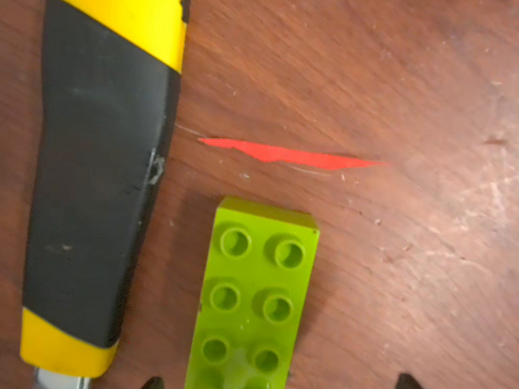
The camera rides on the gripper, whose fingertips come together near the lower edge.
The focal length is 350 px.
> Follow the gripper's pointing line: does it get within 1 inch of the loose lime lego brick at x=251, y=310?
Yes.
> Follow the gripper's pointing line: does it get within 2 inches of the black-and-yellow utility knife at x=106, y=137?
No.
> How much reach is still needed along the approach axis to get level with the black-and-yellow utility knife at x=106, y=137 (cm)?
Something like 3.7 centimetres.
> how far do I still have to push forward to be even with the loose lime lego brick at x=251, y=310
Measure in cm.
Looks like 1.9 centimetres.
